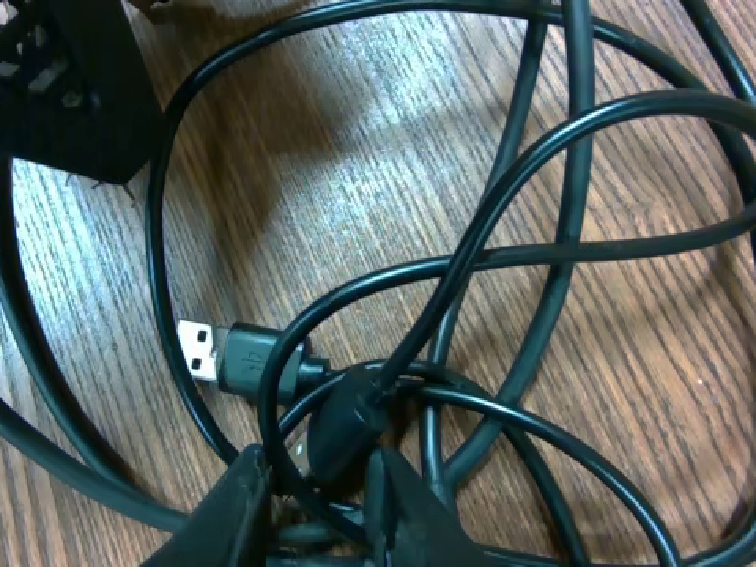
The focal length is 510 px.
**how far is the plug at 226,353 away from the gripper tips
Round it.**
3 cm

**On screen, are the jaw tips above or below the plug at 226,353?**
below

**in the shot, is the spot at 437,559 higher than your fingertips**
no

